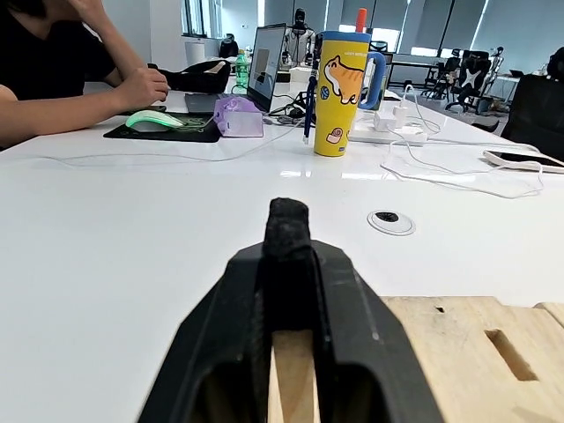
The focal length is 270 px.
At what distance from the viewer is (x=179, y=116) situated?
0.649m

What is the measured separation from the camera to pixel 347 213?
33.6 centimetres

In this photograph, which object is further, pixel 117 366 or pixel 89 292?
pixel 89 292

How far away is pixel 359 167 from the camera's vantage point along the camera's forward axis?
47.7 cm

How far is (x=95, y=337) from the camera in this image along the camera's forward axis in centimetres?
17.5

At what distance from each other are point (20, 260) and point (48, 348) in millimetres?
107

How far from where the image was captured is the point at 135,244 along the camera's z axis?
25.3cm

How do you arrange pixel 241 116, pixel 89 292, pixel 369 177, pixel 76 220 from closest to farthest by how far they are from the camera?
pixel 89 292 → pixel 76 220 → pixel 369 177 → pixel 241 116

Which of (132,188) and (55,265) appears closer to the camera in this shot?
(55,265)

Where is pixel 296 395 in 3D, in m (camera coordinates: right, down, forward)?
(0.003, 0.052, 0.085)

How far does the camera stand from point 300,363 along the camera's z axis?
0.077 metres

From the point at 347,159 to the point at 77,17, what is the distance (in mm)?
782

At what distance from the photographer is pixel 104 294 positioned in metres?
0.203

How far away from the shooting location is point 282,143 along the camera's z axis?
1.835 ft

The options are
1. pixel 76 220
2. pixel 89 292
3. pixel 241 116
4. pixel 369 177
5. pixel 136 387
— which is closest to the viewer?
pixel 136 387

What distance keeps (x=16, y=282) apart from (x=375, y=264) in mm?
301

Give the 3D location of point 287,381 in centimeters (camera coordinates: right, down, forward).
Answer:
(0.0, 4.5, 8.0)

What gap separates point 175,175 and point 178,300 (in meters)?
0.235

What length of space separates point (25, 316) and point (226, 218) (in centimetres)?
18.0

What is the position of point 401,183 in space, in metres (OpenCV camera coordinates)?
(0.184, -0.076, 0.432)

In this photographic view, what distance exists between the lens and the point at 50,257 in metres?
0.229

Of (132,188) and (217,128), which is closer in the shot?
(132,188)

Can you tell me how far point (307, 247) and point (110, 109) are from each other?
67.4cm
